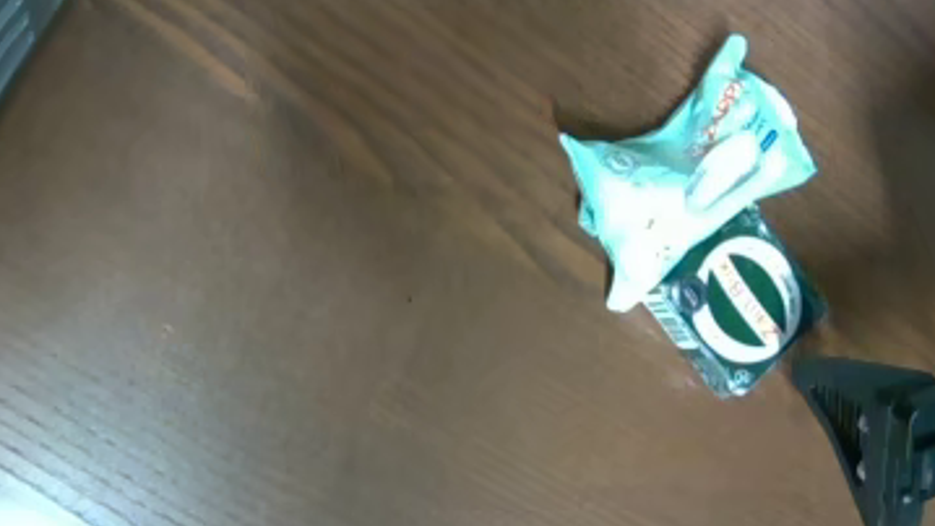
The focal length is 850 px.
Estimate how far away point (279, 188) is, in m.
0.35
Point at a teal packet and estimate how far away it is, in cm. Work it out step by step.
Pixel: (733, 303)
Edges: (693, 248), (781, 358)
Span in the image = sqrt((781 - 693)^2 + (358 - 248)^2) = 141 px
Physical span ≈ 6.5 cm
Depth = focal length * physical span / span in the image = 850 * 6.5 / 141 = 39.2 cm
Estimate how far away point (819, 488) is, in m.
0.41
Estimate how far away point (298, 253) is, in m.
0.35
